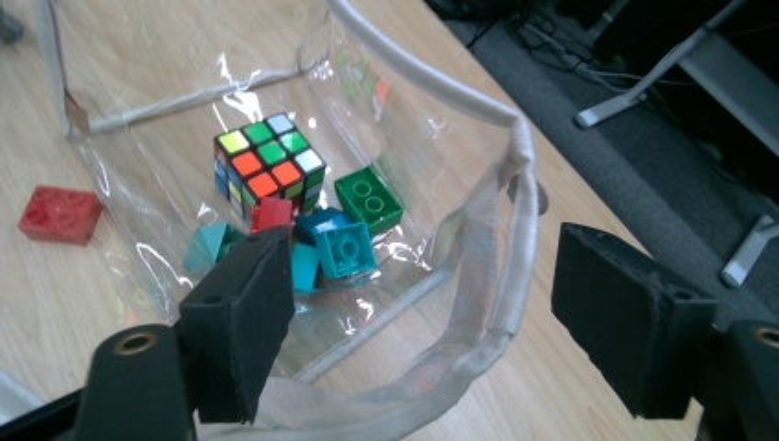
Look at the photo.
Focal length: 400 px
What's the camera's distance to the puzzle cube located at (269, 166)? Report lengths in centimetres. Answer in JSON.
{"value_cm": 26.4}
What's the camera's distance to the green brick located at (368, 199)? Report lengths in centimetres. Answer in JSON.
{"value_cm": 29.7}
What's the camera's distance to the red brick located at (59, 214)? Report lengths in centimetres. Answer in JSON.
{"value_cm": 24.6}
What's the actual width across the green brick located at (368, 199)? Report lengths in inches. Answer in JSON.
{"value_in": 1.4}
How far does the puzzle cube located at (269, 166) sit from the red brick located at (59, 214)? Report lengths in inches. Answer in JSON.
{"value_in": 5.1}
